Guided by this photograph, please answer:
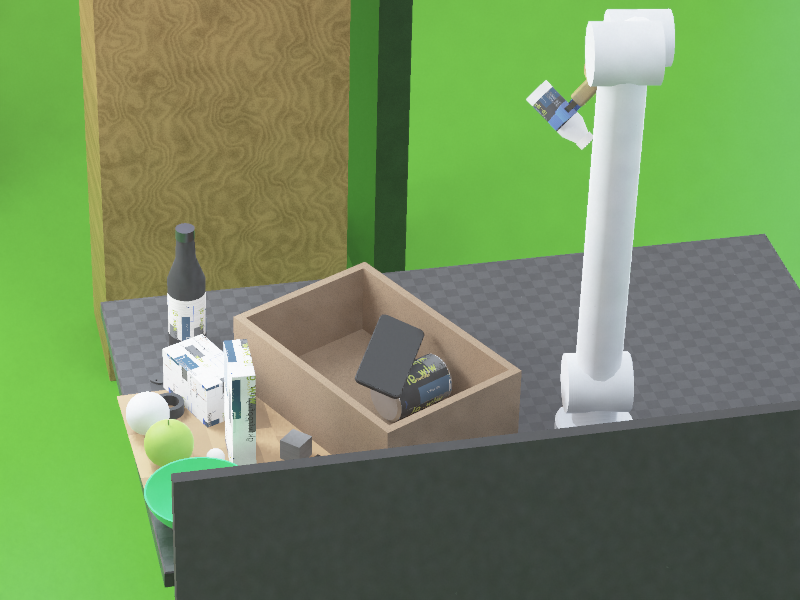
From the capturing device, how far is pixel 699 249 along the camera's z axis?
459.5cm

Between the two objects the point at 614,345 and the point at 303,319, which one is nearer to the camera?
the point at 614,345

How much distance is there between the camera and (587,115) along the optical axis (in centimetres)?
656.2

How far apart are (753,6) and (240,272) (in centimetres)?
211.4

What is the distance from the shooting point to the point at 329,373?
4261 mm

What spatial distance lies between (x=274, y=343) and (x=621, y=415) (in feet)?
1.778

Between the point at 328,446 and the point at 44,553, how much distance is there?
47.61 inches

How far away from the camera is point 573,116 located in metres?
4.368

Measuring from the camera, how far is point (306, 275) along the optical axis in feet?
18.209

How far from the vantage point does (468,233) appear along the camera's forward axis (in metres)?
6.102

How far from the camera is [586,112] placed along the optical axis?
21.569 ft

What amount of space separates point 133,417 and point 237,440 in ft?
0.613

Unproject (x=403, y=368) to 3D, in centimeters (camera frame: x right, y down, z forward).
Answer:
(0.5, 10.5, 413.4)

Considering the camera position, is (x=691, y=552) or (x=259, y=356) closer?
(x=691, y=552)

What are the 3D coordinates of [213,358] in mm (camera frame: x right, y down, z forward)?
(-287, 90, 4160)

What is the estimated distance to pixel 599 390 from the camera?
4040mm

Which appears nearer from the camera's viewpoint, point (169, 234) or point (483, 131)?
point (169, 234)
